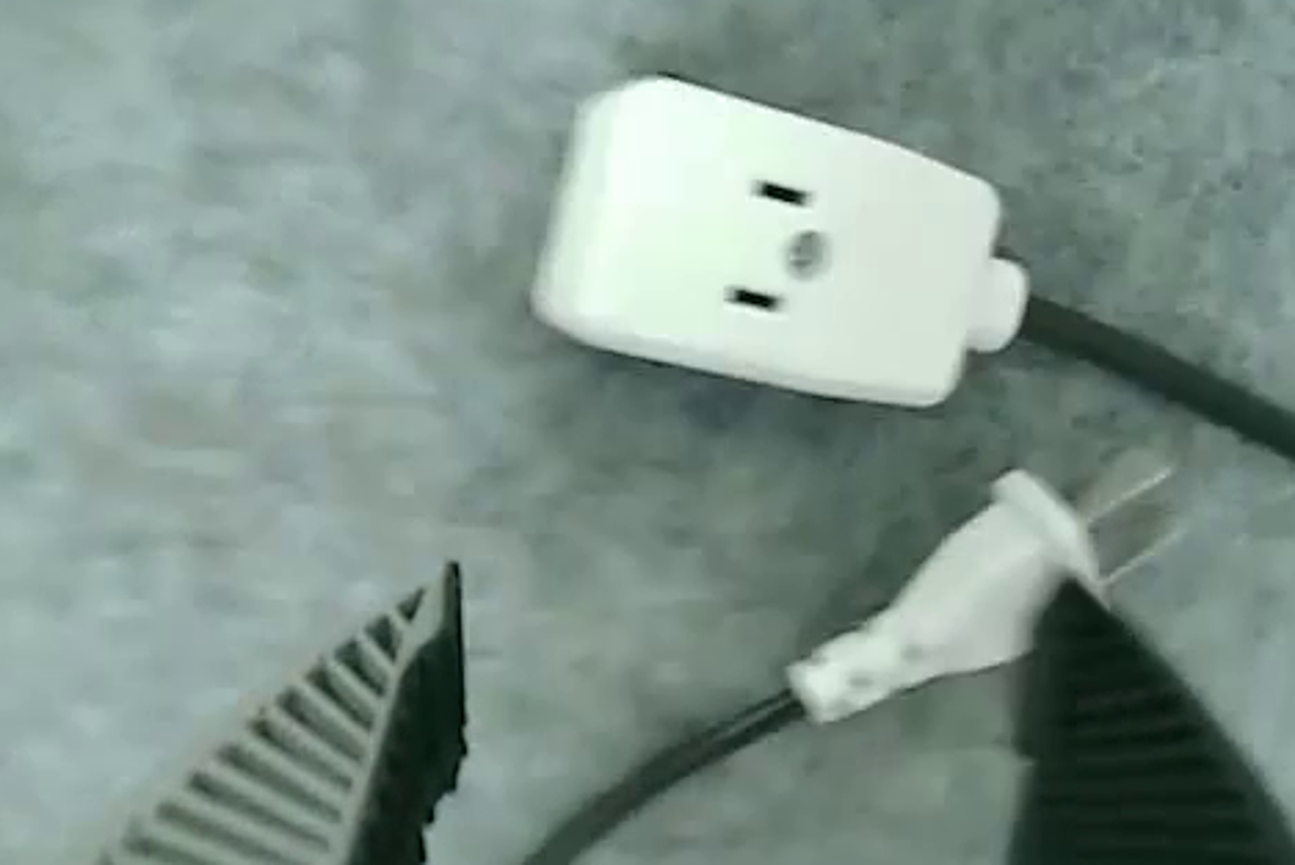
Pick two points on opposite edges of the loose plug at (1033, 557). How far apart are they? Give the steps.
Real size ≈ 5.4 cm
Edge pixels: (867, 706), (1149, 454)
Apparent size = sqrt((1149 - 867)^2 + (706 - 454)^2) = 378 px
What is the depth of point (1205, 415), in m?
0.173
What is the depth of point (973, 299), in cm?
14.9
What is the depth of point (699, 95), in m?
0.137
